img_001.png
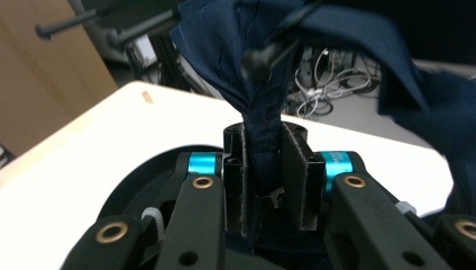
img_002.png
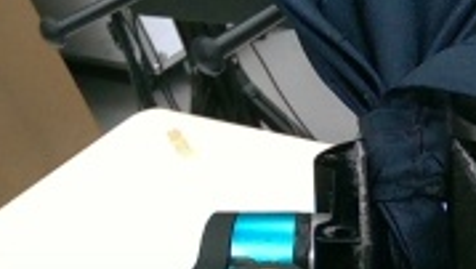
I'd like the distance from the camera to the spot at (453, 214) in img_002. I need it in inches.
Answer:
From the lens, the spot at (453, 214) in img_002 is about 3.6 in away.
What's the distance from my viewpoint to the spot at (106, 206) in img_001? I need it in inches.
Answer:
The range from the camera to the spot at (106, 206) in img_001 is 9.1 in.
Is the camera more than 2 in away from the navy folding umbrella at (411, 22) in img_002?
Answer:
Yes.
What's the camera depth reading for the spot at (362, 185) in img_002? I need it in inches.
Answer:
Along the camera's viewing axis, the spot at (362, 185) in img_002 is 3.5 in out.
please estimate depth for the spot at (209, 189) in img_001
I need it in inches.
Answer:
The range from the camera to the spot at (209, 189) in img_001 is 2.5 in.
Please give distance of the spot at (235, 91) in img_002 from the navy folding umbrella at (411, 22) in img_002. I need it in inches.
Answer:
The vector from the spot at (235, 91) in img_002 to the navy folding umbrella at (411, 22) in img_002 has a length of 47.9 in.
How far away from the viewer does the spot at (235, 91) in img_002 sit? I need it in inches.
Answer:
The depth of the spot at (235, 91) in img_002 is 51.5 in.
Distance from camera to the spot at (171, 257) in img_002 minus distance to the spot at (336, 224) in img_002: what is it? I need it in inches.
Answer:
The distance from the camera to the spot at (171, 257) in img_002 minus the distance to the spot at (336, 224) in img_002 comes out to 11.4 in.
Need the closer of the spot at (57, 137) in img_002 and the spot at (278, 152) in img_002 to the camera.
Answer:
Of the two, the spot at (57, 137) in img_002 and the spot at (278, 152) in img_002, the one nearest the camera is the spot at (278, 152) in img_002.
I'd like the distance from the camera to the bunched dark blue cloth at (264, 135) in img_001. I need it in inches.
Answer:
The estimated depth of the bunched dark blue cloth at (264, 135) in img_001 from the camera is 3.9 in.
